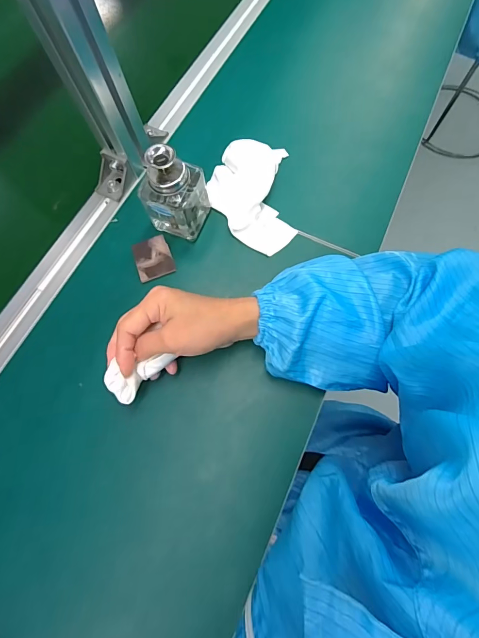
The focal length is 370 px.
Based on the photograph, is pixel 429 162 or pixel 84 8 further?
pixel 429 162

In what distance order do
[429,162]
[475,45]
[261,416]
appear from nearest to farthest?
[261,416], [475,45], [429,162]

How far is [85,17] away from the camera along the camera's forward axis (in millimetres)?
253

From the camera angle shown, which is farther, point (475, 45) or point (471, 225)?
point (471, 225)

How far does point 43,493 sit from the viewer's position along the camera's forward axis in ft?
1.24

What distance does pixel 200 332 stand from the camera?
0.32m

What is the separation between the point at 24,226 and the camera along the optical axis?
2.527 ft

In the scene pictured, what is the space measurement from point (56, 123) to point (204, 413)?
70.4 cm

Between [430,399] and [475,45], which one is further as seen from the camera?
[475,45]

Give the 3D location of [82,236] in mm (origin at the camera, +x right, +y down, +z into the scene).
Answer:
(-184, -103, 421)

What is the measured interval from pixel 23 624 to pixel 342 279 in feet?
1.28

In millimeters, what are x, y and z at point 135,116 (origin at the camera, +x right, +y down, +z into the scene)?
(-113, -225, 366)

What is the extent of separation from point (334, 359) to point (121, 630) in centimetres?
27.7

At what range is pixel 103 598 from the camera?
36.1 cm

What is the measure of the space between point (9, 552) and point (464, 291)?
1.460ft

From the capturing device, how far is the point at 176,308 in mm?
319

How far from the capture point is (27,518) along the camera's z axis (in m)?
0.38

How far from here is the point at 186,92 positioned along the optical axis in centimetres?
46.3

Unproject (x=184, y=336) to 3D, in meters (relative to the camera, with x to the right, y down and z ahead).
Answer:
(-0.046, 0.008, 0.317)

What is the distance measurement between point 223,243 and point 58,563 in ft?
1.07

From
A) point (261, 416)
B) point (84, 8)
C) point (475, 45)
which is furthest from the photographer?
point (475, 45)

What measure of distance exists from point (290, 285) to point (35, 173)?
27.32 inches

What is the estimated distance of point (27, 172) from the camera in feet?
2.40
